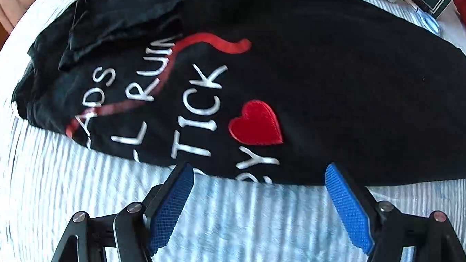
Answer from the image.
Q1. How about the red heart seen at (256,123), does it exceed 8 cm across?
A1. No

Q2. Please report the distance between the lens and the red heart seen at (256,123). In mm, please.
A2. It's 146 mm away.

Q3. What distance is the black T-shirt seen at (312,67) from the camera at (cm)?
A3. The camera is 17.2 cm from the black T-shirt seen at (312,67).

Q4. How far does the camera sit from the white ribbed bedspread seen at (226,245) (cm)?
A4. 11.5 cm.

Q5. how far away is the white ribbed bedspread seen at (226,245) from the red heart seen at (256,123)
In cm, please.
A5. Just about 8.8 cm.

